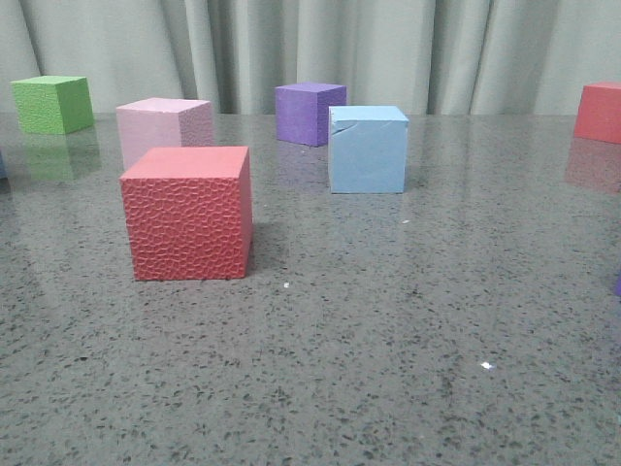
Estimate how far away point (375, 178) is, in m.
0.39
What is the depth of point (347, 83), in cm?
76.1
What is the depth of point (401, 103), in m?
0.69
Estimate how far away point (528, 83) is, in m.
0.72
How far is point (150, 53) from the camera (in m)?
0.67
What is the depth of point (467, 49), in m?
0.66
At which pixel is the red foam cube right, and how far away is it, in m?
(593, 116), 0.549 m
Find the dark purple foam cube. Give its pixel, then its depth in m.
(301, 110), 0.523 m
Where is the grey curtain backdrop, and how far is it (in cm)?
(449, 57), 68.6 cm
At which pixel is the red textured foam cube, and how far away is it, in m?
(186, 210), 0.249 m
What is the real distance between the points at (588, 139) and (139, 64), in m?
0.59
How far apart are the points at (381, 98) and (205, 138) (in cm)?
33.9
